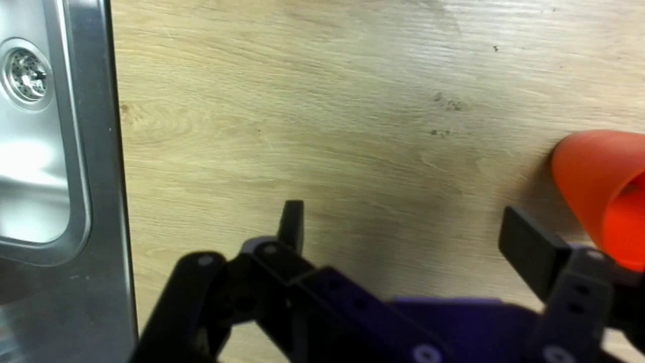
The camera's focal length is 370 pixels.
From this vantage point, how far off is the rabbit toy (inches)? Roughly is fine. No rabbit toy in this image.
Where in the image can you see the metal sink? column 81, row 222
